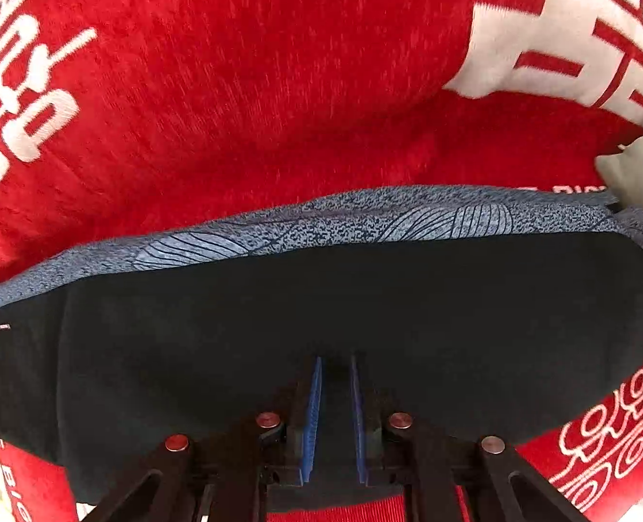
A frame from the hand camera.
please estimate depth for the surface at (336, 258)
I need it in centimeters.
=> ~17.2 cm
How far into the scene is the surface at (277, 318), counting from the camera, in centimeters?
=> ~16.4 cm
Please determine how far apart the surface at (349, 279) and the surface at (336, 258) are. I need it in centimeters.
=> ~1.5 cm
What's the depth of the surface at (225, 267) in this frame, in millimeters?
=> ~178 mm
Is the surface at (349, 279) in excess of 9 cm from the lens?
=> Yes
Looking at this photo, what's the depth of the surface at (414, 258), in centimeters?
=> ~16.9 cm
